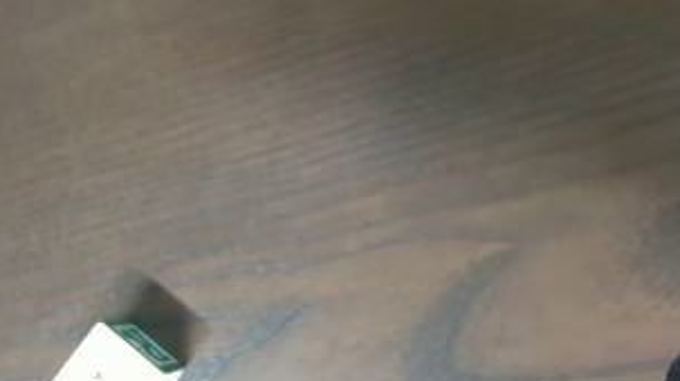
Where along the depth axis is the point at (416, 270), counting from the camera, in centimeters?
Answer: 27.3 centimeters
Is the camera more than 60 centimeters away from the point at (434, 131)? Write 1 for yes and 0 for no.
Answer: 0
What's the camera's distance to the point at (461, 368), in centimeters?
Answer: 26.7 centimeters
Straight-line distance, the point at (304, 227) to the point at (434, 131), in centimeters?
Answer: 6.2 centimeters
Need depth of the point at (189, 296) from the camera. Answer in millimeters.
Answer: 276 millimeters
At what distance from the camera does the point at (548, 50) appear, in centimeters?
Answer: 28.3 centimeters
